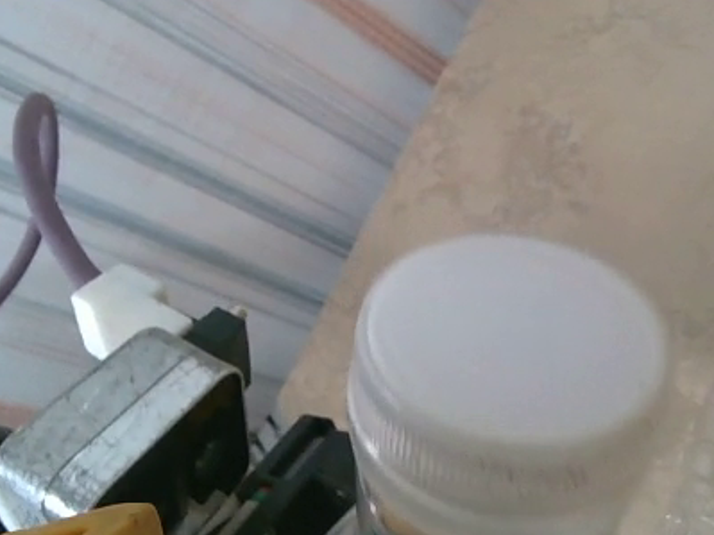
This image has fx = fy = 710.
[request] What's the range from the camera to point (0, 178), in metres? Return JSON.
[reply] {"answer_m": 0.665}
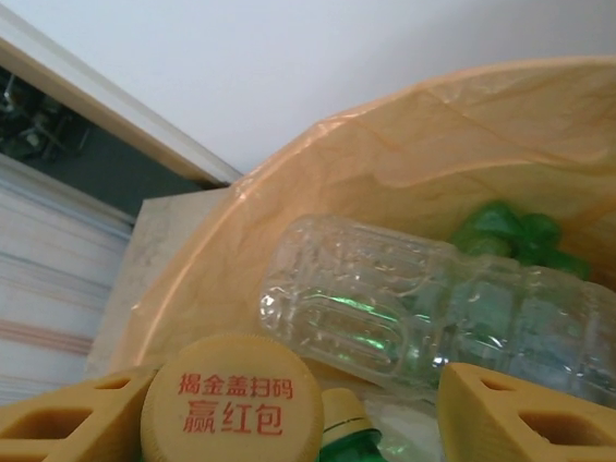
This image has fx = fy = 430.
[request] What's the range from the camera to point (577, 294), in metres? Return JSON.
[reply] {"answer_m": 0.135}
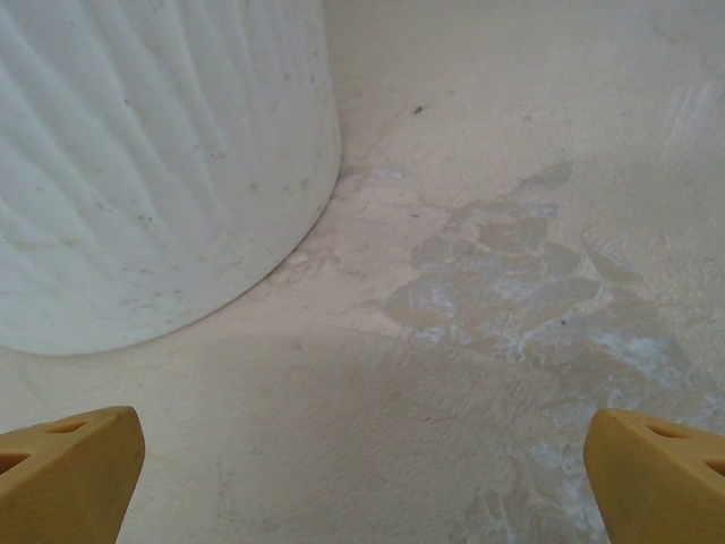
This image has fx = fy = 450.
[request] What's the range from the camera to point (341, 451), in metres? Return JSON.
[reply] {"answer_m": 0.149}
